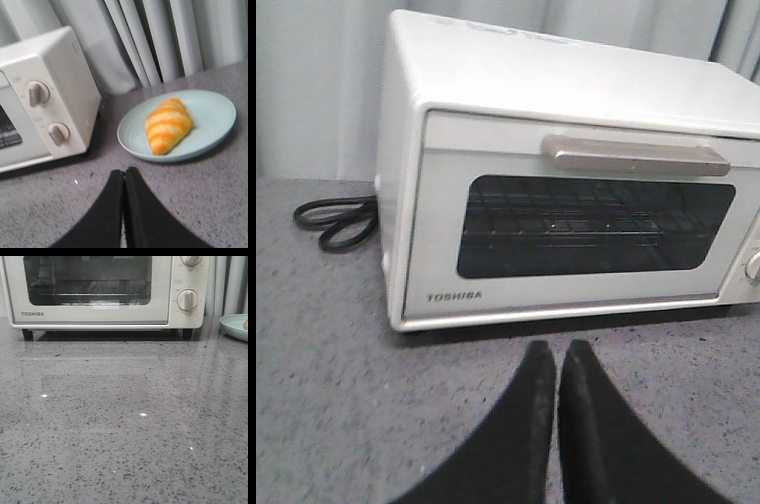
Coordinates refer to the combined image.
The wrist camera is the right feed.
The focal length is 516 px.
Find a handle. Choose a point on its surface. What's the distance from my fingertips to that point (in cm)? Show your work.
Where the fingertips would meet: pixel (559, 378), depth ~ 11.6 cm
Handle: pixel (634, 155), depth ~ 33.9 cm
Forward = object depth - fingertip depth = 33.9 - 11.6 = 22.3 cm
Right of the fingertips ~ 4.8 cm
Down from the fingertips ~ -8.2 cm
Straight-line distance = sqrt(forward**2 + right**2 + down**2) = sqrt(22.3**2 + 4.8**2 + (-8.2)**2) = 24.2 cm
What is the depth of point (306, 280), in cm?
43.6
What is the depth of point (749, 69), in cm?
70.6
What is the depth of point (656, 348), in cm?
46.3
